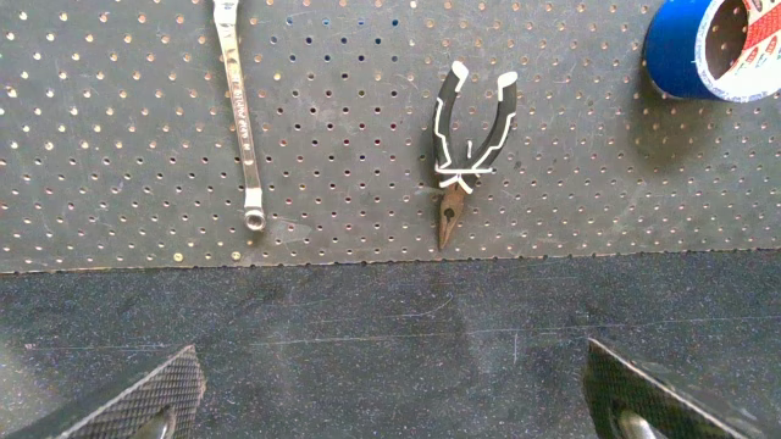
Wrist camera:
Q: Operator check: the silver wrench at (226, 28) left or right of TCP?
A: left
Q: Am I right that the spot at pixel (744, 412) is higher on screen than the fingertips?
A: no
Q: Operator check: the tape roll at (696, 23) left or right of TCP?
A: right
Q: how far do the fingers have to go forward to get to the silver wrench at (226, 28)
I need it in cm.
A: 21.9 cm
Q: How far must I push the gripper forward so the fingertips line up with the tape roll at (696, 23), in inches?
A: 9.8 in
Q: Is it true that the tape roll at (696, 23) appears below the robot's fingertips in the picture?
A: no
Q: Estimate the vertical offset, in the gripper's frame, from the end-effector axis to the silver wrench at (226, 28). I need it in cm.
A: up by 7.2 cm
